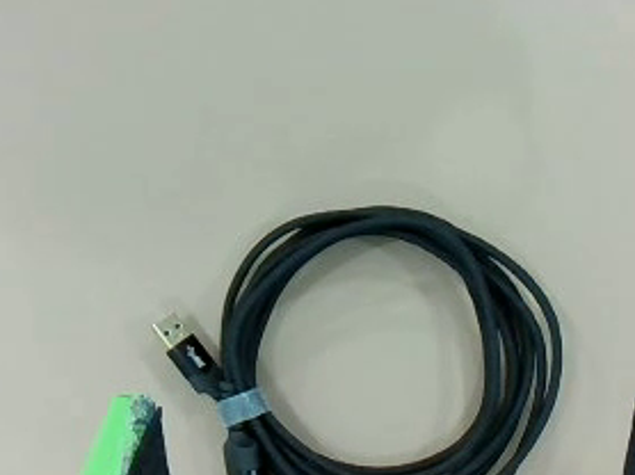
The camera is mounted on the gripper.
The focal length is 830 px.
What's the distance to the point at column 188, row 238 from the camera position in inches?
about 13.8 inches
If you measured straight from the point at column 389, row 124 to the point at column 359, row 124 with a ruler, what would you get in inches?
about 0.5 inches
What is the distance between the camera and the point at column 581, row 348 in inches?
about 13.4 inches
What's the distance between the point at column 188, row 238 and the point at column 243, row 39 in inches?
about 3.7 inches
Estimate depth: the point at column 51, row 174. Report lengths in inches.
about 14.1 inches
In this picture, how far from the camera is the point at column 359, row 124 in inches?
about 14.2 inches
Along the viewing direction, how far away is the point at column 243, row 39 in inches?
about 14.5 inches
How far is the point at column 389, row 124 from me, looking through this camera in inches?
about 14.2 inches
